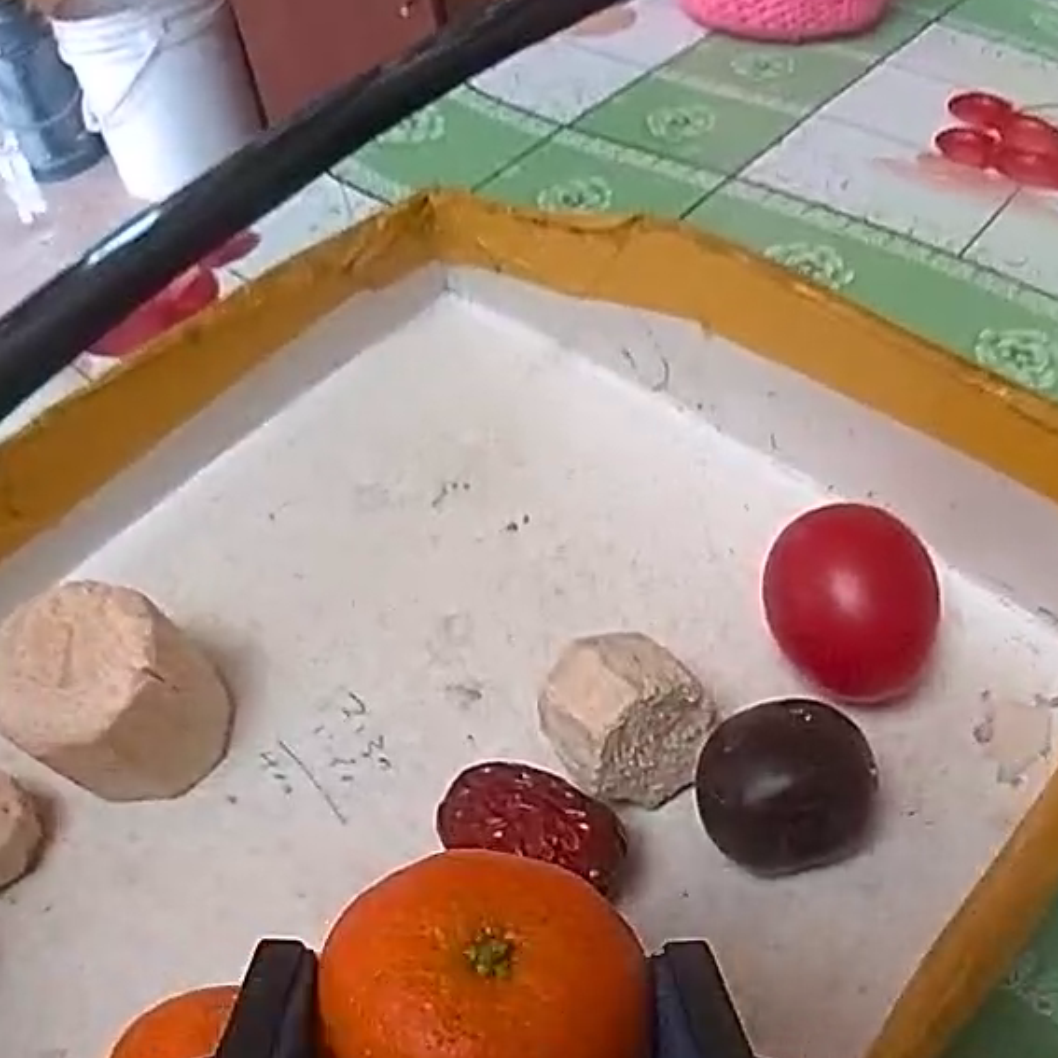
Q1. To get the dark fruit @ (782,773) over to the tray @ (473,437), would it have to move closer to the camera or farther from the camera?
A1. Farther

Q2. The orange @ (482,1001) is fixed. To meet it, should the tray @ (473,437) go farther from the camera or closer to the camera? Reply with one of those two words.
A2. Closer

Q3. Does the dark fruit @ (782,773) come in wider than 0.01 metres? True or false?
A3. True

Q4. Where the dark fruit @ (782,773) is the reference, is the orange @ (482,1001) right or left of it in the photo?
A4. Left

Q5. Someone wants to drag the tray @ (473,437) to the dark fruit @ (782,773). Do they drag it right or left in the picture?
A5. Right

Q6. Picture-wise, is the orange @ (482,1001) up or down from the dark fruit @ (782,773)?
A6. Down

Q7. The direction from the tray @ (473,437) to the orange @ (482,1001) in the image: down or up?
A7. Down

